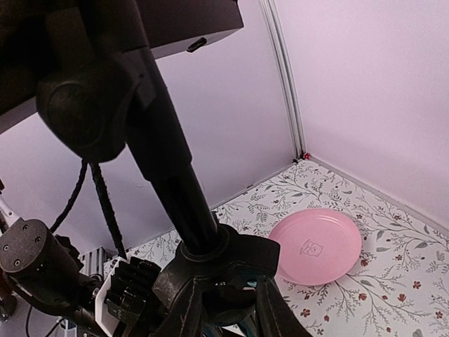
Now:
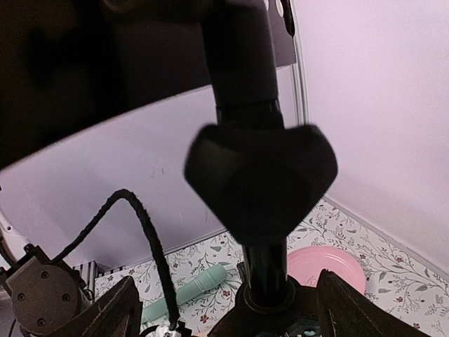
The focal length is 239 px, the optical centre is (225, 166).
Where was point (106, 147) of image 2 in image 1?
hidden
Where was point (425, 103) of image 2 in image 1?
[404, 55]
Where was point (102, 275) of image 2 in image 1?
[110, 259]
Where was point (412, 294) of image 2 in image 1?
[411, 252]
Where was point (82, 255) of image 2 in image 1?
[89, 243]
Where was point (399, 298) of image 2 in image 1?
[398, 256]
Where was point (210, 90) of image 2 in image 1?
[192, 68]
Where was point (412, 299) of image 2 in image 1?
[411, 257]
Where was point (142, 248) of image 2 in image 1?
[145, 229]
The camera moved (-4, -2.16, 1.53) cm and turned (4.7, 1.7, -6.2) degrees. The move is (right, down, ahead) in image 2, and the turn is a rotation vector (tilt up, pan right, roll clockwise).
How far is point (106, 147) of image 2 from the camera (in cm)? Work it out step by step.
In image 1: hidden, so can't triangulate
Depth ≈ 53.1 cm
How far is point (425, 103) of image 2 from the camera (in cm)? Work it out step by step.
In image 1: (404, 55)
Lens distortion: too large to triangulate
Depth ≈ 33.4 cm
